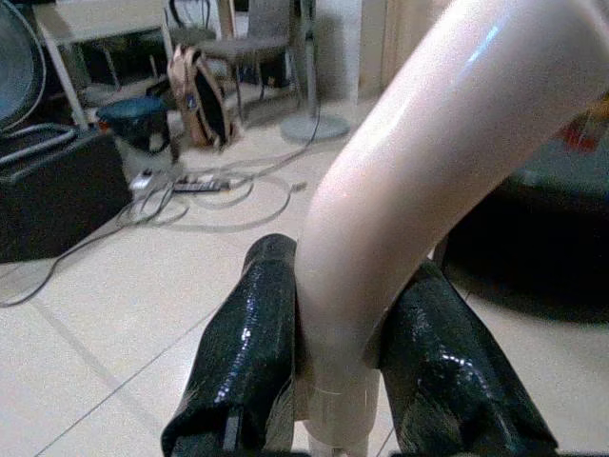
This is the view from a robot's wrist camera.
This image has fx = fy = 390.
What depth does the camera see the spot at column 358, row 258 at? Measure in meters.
Depth: 0.062 meters.

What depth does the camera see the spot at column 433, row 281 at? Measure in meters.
Depth: 0.070 meters.

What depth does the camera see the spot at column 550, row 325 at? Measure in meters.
Depth: 0.890 meters.

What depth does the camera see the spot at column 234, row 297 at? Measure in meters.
Depth: 0.065 meters.

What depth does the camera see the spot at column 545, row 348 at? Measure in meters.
Depth: 0.849 meters.

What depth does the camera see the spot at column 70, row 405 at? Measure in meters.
Depth: 0.823 meters.

